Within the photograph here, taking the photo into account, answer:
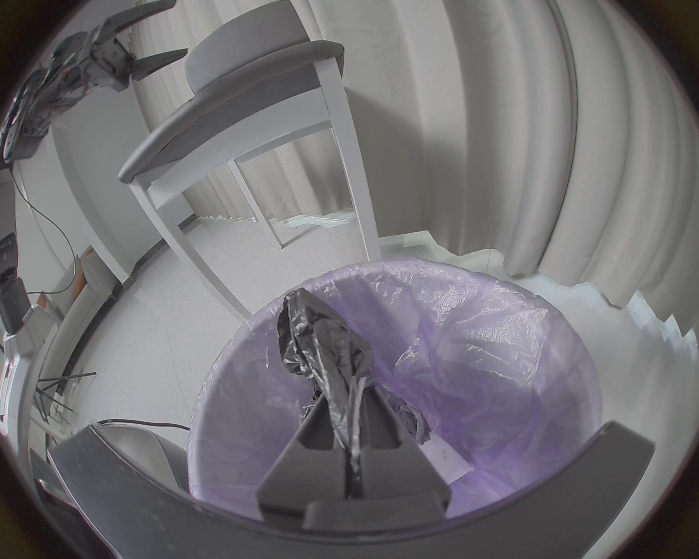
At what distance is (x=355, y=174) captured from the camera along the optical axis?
0.226 m

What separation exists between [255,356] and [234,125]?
247 millimetres

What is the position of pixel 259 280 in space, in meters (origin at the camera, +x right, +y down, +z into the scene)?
(-0.303, 0.000, 0.605)

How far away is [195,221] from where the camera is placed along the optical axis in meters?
2.054

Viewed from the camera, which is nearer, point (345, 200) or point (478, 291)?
point (478, 291)

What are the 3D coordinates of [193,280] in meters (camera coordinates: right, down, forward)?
(-0.759, 0.000, 0.761)

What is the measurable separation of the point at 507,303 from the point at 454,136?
331mm

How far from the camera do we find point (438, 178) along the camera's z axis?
1.183 ft

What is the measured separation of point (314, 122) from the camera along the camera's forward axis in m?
0.181

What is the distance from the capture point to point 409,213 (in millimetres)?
488

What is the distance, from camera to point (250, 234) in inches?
37.01

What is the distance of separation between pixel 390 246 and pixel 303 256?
0.289m

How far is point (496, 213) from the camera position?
1.039ft

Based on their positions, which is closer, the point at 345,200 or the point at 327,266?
the point at 327,266

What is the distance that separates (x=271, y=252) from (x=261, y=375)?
666mm

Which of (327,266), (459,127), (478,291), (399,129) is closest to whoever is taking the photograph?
(478,291)

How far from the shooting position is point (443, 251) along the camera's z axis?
0.470 meters

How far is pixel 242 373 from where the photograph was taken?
119mm

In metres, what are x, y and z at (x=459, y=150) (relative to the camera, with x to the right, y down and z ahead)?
(0.197, -0.230, 0.262)

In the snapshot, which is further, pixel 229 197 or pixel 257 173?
pixel 229 197

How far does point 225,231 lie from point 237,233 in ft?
0.794

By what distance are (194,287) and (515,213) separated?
3.664 feet

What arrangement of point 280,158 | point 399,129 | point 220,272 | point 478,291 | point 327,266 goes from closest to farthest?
point 478,291, point 399,129, point 327,266, point 280,158, point 220,272
